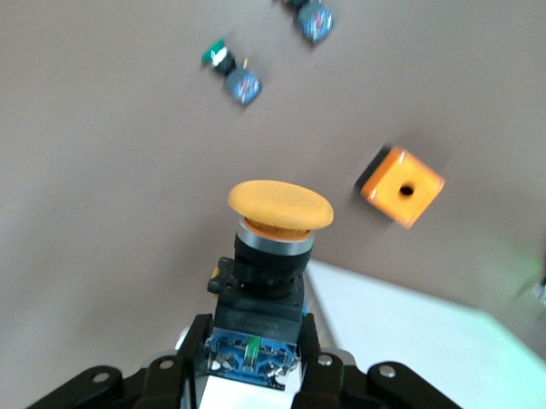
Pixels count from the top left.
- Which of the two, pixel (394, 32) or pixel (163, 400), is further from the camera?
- Pixel (394, 32).
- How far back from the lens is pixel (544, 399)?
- 40.8 cm.
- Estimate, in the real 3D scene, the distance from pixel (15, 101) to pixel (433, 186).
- 55.1 cm.
